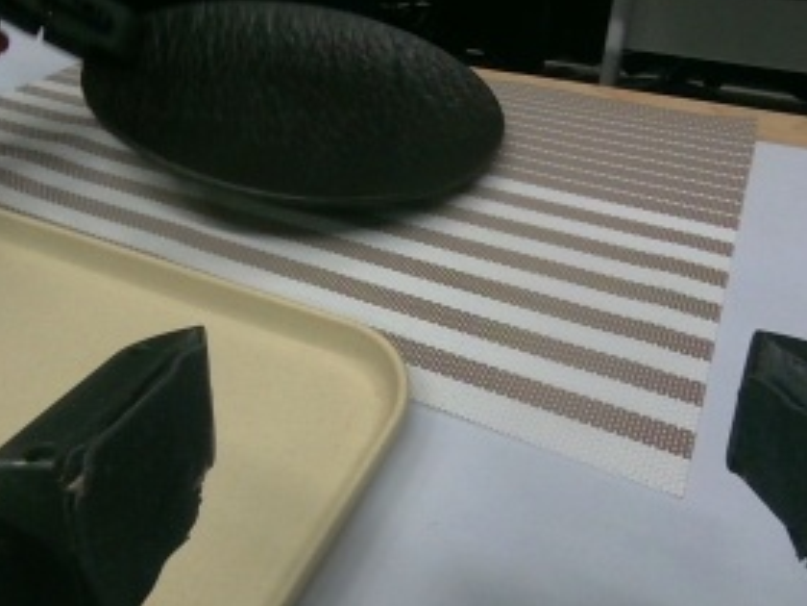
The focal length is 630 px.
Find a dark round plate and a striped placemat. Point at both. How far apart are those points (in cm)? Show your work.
Dark round plate: pixel (295, 105), depth ~ 35.9 cm
Striped placemat: pixel (537, 290), depth ~ 24.7 cm
Difference in the image plane ~ 16.1 cm
Depth difference = 35.9 - 24.7 = 11.2 cm
Total distance = sqrt(difference in the image plane**2 + depth difference**2) = sqrt(16.1**2 + 11.2**2) = 19.6 cm
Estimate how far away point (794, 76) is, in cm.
146.4
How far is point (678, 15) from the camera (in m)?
1.455
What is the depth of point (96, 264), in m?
0.253
